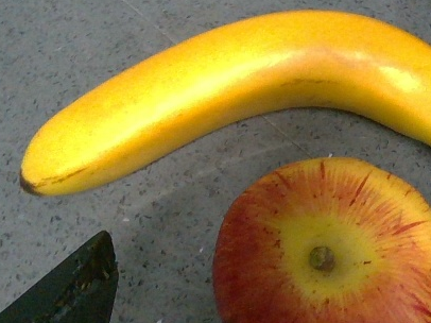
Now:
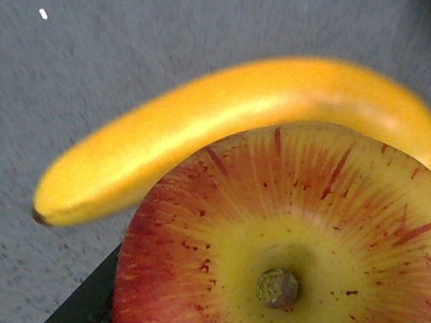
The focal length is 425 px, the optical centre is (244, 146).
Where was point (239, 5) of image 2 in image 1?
out of view
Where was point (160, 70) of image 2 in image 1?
[155, 27]
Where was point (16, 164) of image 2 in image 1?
out of view
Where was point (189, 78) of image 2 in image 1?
[187, 35]
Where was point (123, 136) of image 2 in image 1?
[121, 96]
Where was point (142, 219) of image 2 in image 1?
on the gripper
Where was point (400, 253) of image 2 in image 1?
moved
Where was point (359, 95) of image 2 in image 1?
[381, 51]
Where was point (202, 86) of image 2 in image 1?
[208, 41]
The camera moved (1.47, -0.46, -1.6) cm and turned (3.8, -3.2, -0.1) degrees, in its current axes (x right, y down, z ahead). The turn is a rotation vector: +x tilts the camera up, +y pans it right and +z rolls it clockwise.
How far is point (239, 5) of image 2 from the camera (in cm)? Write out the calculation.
Same point in image 1: out of view, so can't triangulate
Estimated depth ≈ 27.4 cm
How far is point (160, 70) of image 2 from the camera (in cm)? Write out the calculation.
Same point in image 1: (155, 27)
Lens distortion: small
With the camera's turn undone = (155, 27) rotated by (-3.8, 3.2, 0.1) degrees = (181, 58)
Shift in x = 181 - 160 = 21 px
Pixels from centre = 181 - 244 = -63 px
Depth = (focal length * move right - pixels from centre * move ahead) / shift = (425 * 1.47 - (-63) * (-1.6)) / 21 = (624.75 - 100.8) / 21 = 523.95 / 21 = 25.0 cm
